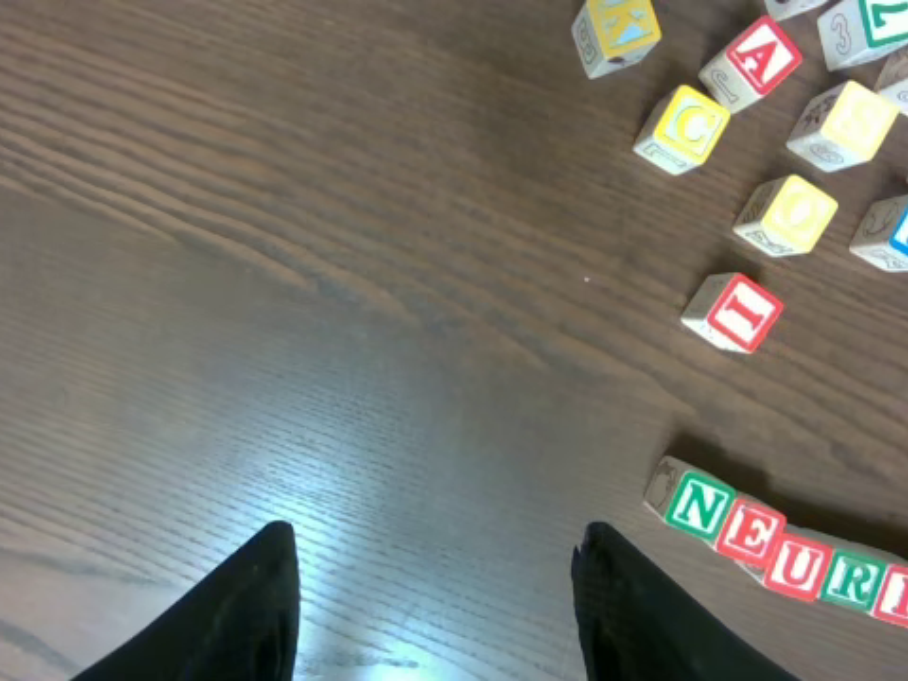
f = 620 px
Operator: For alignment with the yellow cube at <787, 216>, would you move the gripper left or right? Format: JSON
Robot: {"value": "right"}
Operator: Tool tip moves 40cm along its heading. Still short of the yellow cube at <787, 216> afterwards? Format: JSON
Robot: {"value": false}
